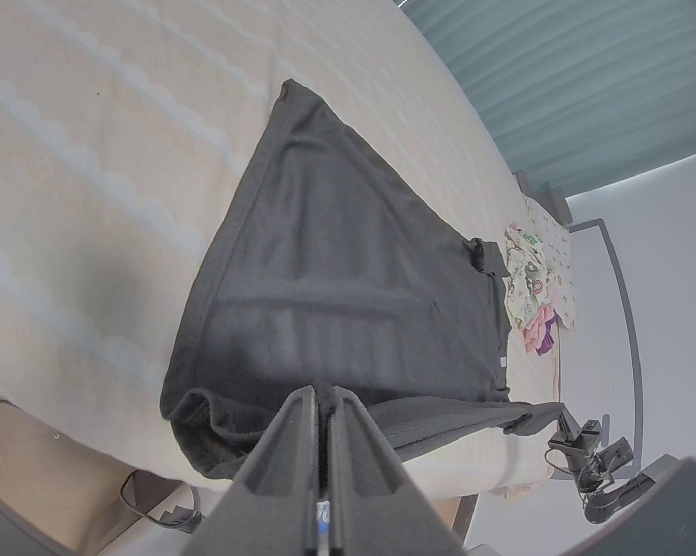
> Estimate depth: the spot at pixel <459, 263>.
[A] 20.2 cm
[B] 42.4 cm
B
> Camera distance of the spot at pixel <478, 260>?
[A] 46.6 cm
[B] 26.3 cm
A
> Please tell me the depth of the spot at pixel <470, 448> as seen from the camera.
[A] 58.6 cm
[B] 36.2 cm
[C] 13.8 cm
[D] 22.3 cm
B
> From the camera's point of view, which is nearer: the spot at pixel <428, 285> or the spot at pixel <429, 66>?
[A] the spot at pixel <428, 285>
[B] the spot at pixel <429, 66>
A
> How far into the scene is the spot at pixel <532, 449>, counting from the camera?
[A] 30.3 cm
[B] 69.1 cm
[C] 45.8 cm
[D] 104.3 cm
B
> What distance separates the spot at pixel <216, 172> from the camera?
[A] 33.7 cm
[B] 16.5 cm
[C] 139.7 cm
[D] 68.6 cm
B
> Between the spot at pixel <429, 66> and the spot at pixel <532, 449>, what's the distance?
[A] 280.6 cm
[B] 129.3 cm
B
